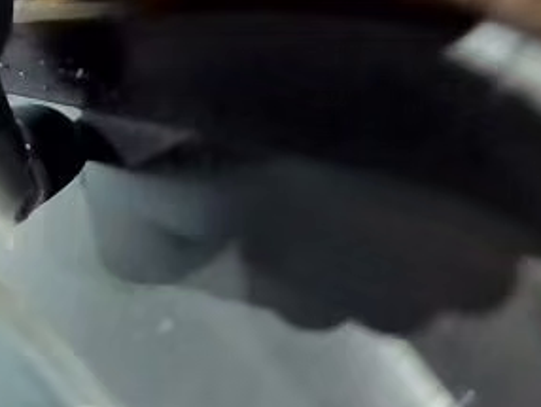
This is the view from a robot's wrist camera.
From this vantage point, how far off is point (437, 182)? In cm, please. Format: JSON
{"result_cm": 12.3}
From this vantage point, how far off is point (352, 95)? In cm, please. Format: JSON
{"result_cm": 12.4}
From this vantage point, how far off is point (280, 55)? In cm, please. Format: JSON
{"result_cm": 12.3}
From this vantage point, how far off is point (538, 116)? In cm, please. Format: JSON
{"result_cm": 11.3}
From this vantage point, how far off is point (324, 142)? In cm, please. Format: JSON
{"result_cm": 12.8}
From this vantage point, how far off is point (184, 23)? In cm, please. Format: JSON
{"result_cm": 12.1}
